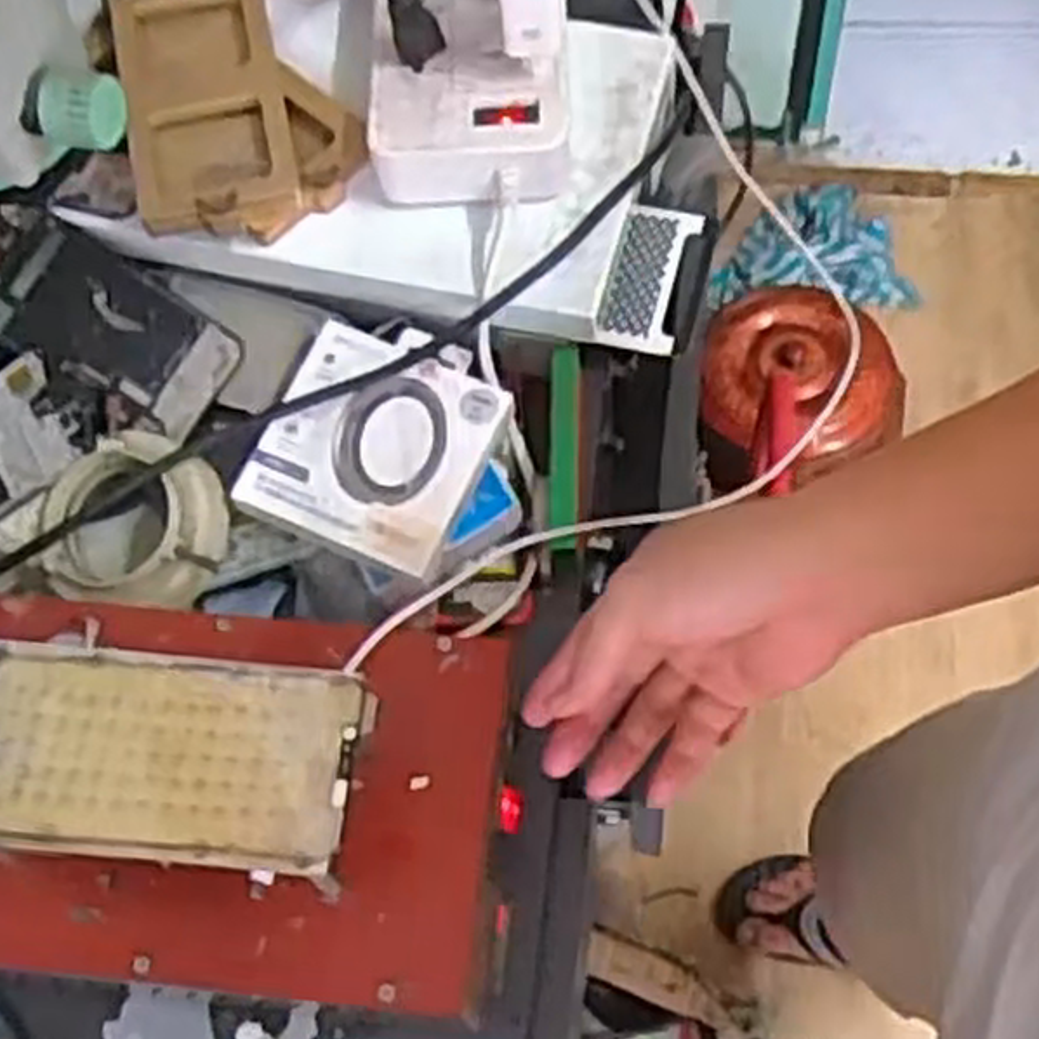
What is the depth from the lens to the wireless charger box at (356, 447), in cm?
65.9
